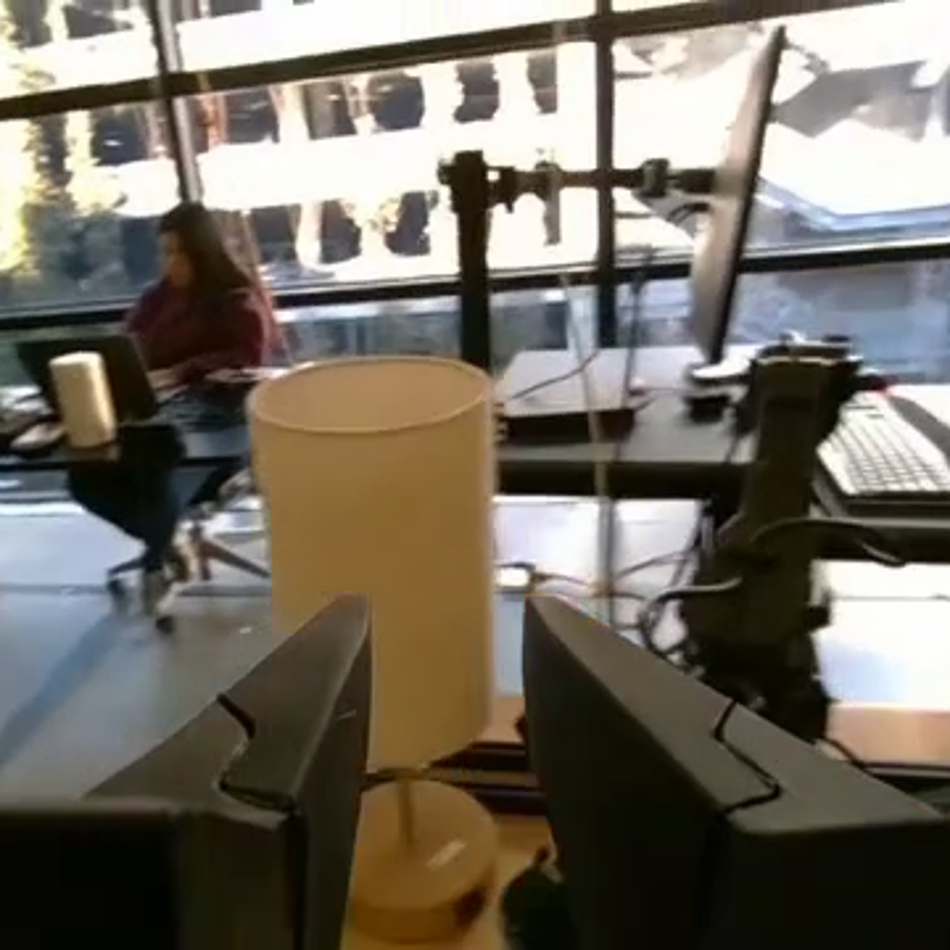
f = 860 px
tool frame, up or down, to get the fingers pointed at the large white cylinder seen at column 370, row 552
Down
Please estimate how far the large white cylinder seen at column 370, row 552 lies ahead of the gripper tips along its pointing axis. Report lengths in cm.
Approximately 37.2 cm
